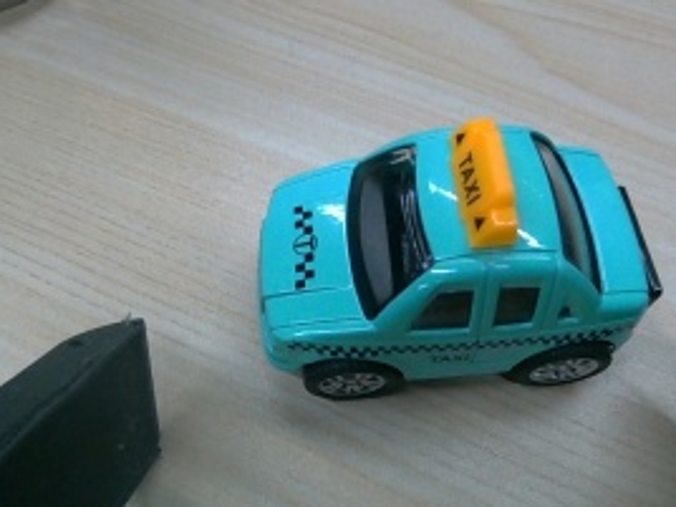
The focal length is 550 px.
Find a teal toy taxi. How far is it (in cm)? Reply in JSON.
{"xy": [455, 271], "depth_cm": 7.7}
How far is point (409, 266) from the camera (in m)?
0.080
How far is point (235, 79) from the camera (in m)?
0.140
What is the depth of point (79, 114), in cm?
13.4
